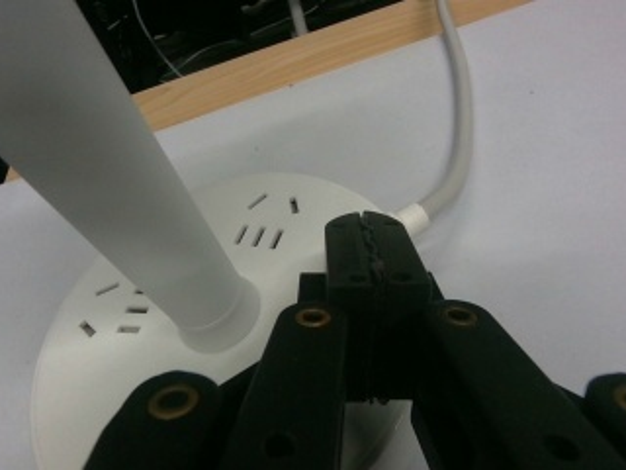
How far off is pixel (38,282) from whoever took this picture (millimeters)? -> I'd say 189 mm.
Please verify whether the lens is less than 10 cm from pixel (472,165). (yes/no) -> no
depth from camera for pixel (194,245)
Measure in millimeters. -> The depth is 92 mm.
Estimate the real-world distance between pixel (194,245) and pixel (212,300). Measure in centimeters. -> 1.7 cm
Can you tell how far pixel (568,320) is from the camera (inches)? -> Estimated at 5.0 in.
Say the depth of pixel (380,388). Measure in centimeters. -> 8.2 cm from the camera.
